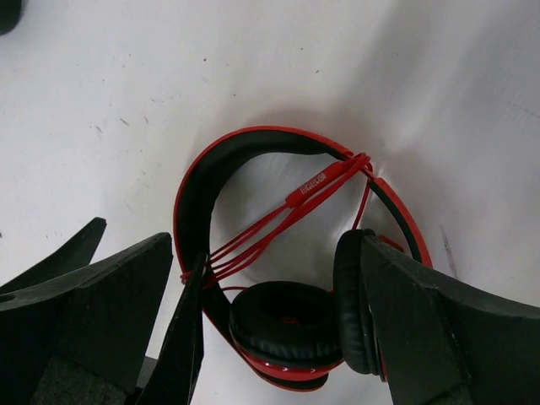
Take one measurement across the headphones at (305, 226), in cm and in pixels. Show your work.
Physical size: about 15.1 cm
Edges: (249, 364), (339, 144)
Size in pixels = sqrt((339 - 249)^2 + (364 - 144)^2) = 238 px
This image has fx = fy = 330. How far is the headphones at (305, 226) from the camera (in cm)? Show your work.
Depth = focal length * physical size / size in pixels = 330 * 15.1 / 238 = 20.9 cm
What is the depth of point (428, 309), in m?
0.08
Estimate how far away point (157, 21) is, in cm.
27.2
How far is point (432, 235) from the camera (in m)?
0.23
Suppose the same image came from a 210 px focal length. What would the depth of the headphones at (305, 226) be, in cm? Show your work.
Depth = focal length * physical size / size in pixels = 210 * 15.1 / 238 = 13.3 cm
